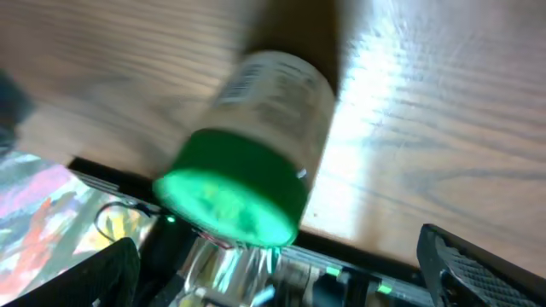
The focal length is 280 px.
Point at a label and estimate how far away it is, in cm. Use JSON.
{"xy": [275, 99], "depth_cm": 12.5}
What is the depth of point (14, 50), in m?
0.24
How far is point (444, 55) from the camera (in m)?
0.12
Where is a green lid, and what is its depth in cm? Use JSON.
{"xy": [232, 187], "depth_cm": 10.4}
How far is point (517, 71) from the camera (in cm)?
11.5
